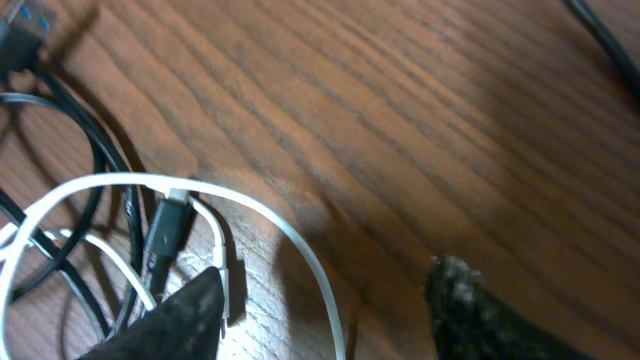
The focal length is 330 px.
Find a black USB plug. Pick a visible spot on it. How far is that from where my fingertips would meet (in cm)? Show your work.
Where the fingertips would meet: pixel (316, 297), depth ≈ 9.5 cm
Black USB plug: pixel (174, 211), depth ≈ 12.1 cm
Ahead = object depth - fingertip depth = 12.1 - 9.5 = 2.6 cm
Right of the fingertips ≈ -5.3 cm
Down from the fingertips ≈ -2.3 cm
Total distance = sqrt(ahead^2 + right^2 + down^2) = sqrt(2.6^2 + (-5.3)^2 + (-2.3)^2) = 6.3 cm
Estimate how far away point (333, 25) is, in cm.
12.9
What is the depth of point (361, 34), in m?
0.128
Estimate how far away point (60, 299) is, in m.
0.126
